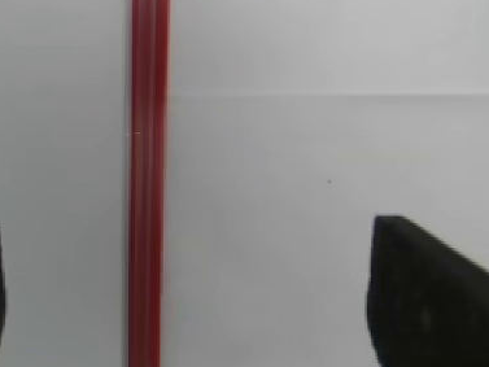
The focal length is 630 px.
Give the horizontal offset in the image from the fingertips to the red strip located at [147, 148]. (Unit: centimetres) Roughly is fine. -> Just about 1 centimetre left.
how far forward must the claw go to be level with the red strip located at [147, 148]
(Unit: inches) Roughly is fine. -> Still 3 inches.
